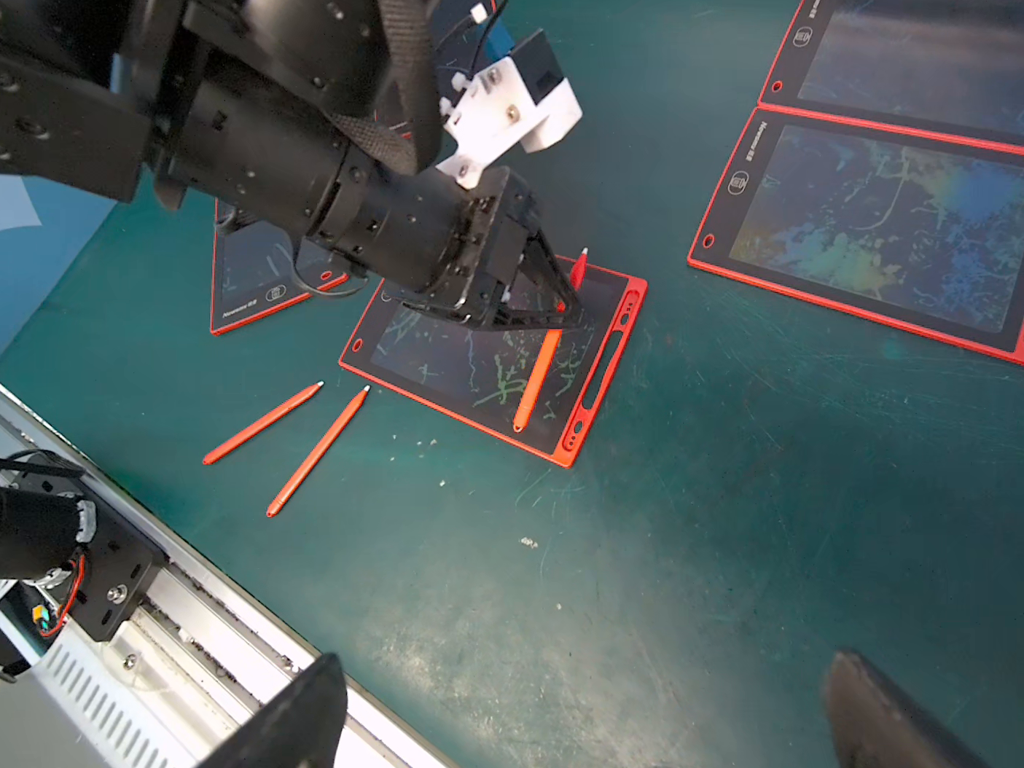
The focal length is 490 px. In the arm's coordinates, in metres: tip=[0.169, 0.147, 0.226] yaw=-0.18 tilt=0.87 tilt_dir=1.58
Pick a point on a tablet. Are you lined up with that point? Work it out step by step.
Tablet: at (600, 392)
Going straight down, the gripper lands at: (665, 647)
Error right in the picture ≈ -0.037 m
Error up in the picture ≈ 0.156 m
Picture right, in the arm's axes = (cos(yaw), sin(yaw)) = (cos(-0.18), sin(-0.18)) = (0.984, -0.179)
Picture up, in the arm's axes = (-sin(yaw), cos(yaw)) = (0.179, 0.984)
Move = error right · picture right + error up · picture up = -0.037 · (0.984, -0.179) + 0.156 · (0.179, 0.984) = (-0.008, 0.160) m
Target = tip + move = (0.169, 0.147) + (-0.008, 0.160) = (0.161, 0.307) m
Length of the move = √((-0.008)² + 0.160²) = 0.160 m
Lined up (within 0.02 m)? 0.160 ≥ 0.02, so no
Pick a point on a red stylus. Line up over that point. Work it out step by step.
Red stylus: at (534, 379)
Going straight down, the gripper lands at: (665, 647)
Error right in the picture ≈ -0.086 m
Error up in the picture ≈ 0.170 m
Picture right, in the arm's axes = (cos(yaw), sin(yaw)) = (cos(-0.18), sin(-0.18)) = (0.984, -0.179)
Picture up, in the arm's axes = (-sin(yaw), cos(yaw)) = (0.179, 0.984)
Move = error right · picture right + error up · picture up = -0.086 · (0.984, -0.179) + 0.170 · (0.179, 0.984) = (-0.054, 0.183) m
Target = tip + move = (0.169, 0.147) + (-0.054, 0.183) = (0.115, 0.330) m
Length of the move = √((-0.054)² + 0.183²) = 0.191 m
Lined up to begin with (within 0.02 m)? 0.191 ≥ 0.02, so no
